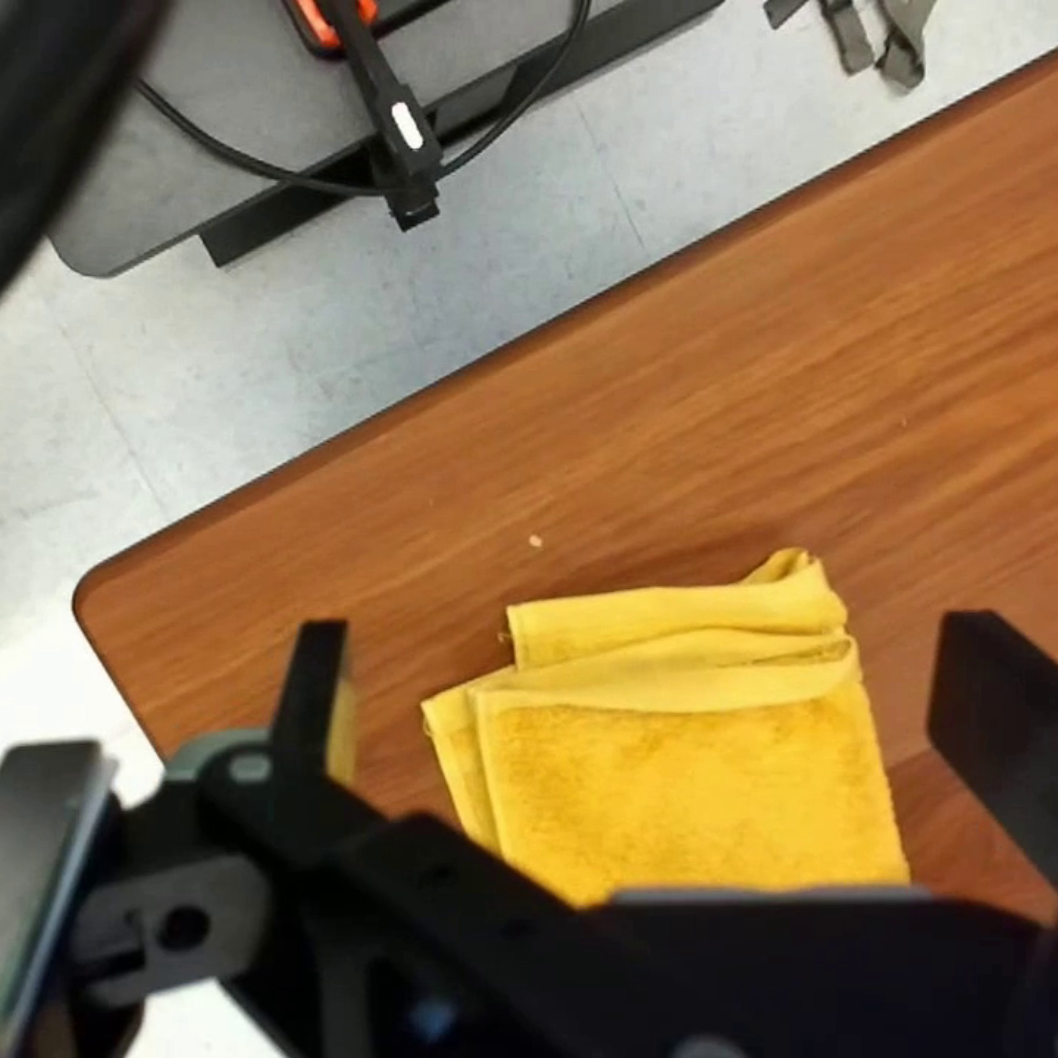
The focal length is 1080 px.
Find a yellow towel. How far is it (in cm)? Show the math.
Location: (697, 792)
Endpoints: (452, 798), (870, 711)
Span in the image = √((870 - 452)² + (798 - 711)²) = 427 px
True span ≈ 19.0 cm
Distance = focal length × true span / span in the image = 1080 × 19.0 / 427 = 48.1 cm
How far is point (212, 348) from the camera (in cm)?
112.6
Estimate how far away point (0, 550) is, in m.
1.15
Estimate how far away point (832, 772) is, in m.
0.48
